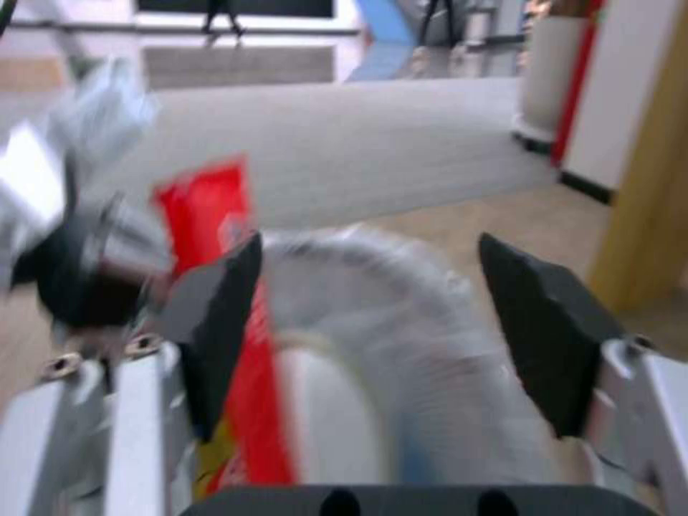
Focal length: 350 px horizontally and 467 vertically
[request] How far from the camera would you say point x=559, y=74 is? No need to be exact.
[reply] Point x=559, y=74 sits about 160 centimeters away.
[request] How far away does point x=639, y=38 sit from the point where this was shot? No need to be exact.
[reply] Close to 115 centimeters.
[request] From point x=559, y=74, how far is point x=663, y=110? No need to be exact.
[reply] Close to 115 centimeters.
